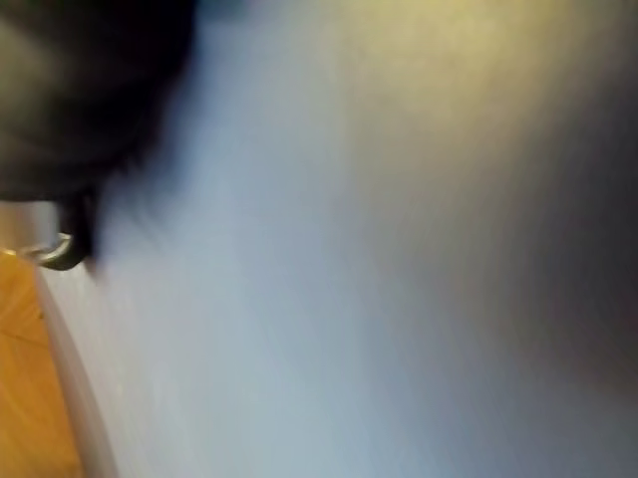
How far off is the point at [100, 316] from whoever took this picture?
11.8 cm
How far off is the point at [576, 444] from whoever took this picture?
3.2 cm
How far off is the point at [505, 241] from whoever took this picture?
3.2 cm
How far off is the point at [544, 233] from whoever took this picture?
3.0 cm
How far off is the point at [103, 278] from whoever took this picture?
11.0 cm
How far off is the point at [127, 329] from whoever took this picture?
10.3 cm
